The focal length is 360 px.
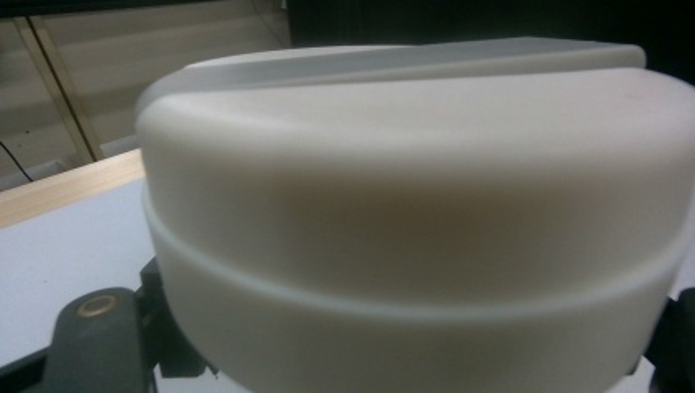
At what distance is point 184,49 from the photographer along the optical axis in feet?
4.309

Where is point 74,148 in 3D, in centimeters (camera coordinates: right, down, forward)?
(-91.2, -16.1, 118.2)

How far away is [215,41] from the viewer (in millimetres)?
1386

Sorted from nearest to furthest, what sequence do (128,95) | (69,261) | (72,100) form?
(69,261) < (72,100) < (128,95)

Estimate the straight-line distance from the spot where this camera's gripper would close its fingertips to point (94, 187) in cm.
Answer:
30.9

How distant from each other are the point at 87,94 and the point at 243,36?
2.026 feet

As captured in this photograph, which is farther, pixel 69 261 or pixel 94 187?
pixel 94 187

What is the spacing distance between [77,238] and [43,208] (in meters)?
0.099

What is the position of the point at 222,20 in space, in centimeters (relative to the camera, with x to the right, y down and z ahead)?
(-48.1, -68.2, 137.0)

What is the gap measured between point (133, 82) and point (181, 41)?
0.745 ft

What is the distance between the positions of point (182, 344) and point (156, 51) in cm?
143.6

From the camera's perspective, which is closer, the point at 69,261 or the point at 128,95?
the point at 69,261

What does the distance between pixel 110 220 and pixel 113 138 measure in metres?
1.233

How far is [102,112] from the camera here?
3.917 ft

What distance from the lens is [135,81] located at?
123.4 cm

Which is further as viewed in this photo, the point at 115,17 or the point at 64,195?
the point at 115,17

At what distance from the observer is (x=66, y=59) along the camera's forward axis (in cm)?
107.0

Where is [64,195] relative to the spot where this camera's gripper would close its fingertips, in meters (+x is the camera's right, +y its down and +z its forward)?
(-0.253, -0.007, 0.191)

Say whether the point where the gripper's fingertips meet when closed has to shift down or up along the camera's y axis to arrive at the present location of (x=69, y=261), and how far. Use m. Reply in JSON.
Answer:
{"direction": "down", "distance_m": 0.032}

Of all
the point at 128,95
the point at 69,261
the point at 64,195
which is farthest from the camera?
the point at 128,95

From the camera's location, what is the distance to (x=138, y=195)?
0.264 meters

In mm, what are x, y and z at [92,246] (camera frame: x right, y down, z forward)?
(-158, 32, 220)

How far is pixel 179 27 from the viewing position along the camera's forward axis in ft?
4.168

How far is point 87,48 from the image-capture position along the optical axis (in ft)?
3.604

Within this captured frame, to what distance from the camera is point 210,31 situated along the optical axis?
1.357 m

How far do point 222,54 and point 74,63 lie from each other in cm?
50.4
